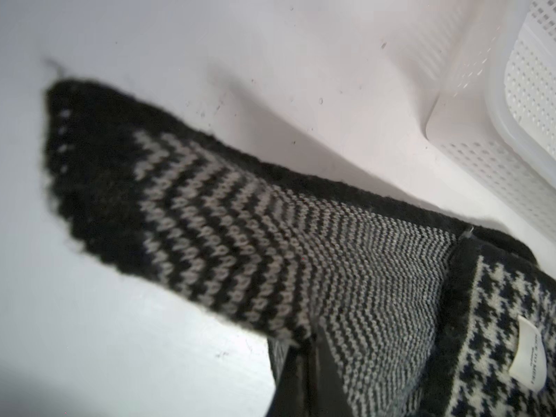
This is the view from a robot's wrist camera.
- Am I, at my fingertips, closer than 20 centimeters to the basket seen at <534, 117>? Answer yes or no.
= no
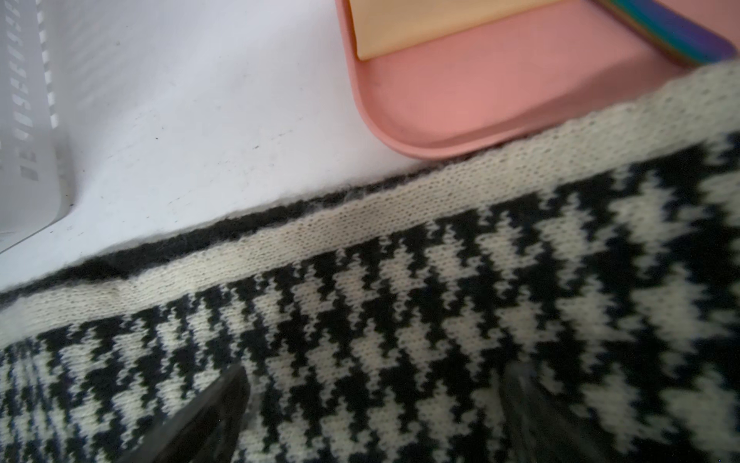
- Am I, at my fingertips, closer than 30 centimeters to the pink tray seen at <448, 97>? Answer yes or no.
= yes
